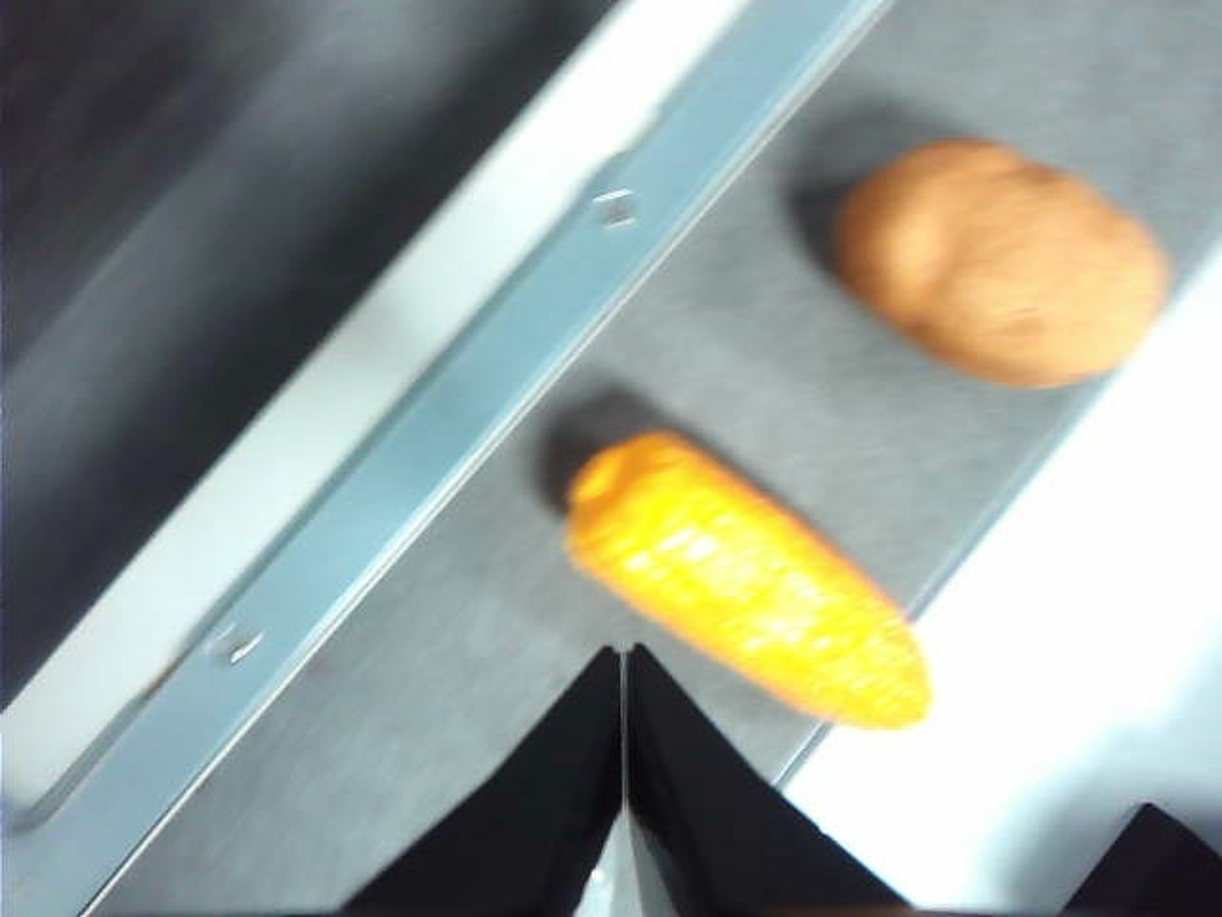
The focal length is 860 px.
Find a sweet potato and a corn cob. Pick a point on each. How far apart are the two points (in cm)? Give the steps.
Sweet potato: at (1001, 260), depth: about 21.7 cm
Corn cob: at (745, 581), depth: about 22.6 cm
Offset across the image: about 10.3 cm
Depth offset = 22.6 - 21.7 = 0.9 cm
Total distance = sqrt(offset across the image^2 + depth offset^2) = sqrt(10.3^2 + 0.9^2) = 10.3 cm
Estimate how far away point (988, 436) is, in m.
0.29
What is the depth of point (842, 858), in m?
0.07
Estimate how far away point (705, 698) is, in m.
0.28
